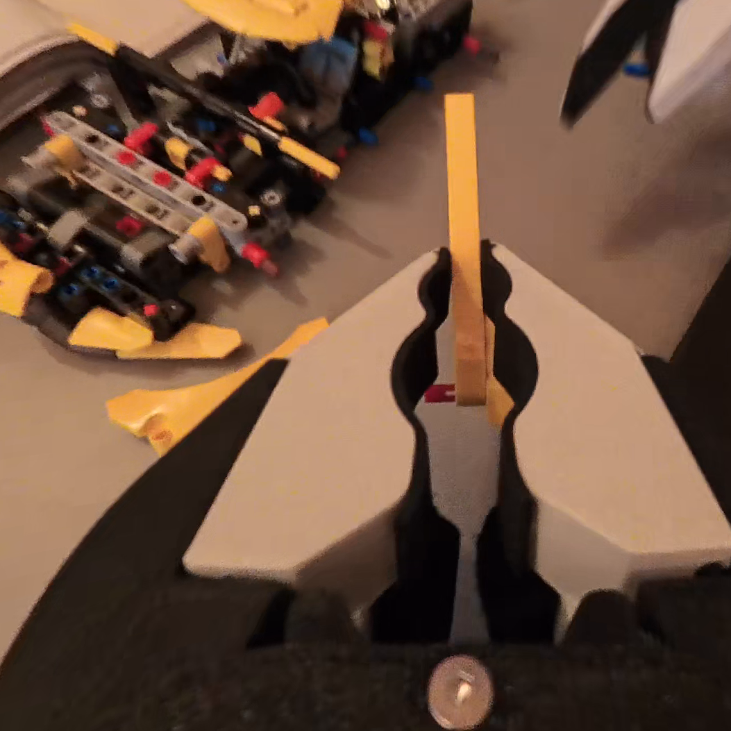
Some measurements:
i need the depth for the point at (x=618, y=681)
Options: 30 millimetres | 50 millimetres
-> 50 millimetres
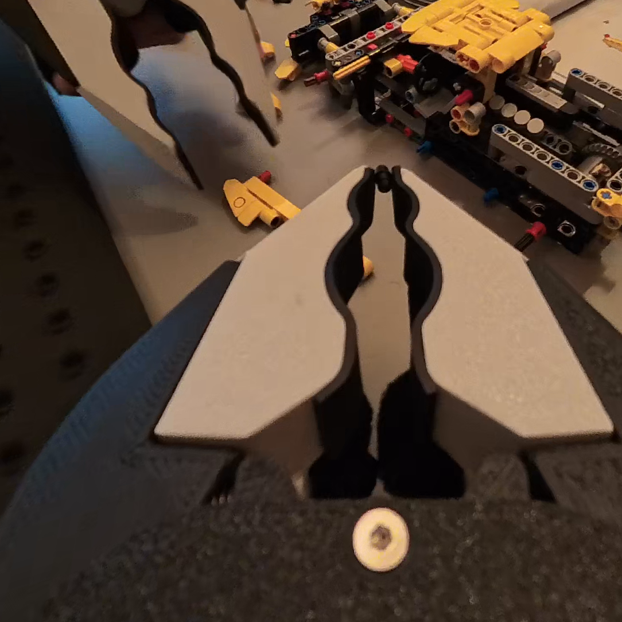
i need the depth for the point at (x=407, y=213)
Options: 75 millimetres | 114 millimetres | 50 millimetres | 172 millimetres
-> 114 millimetres
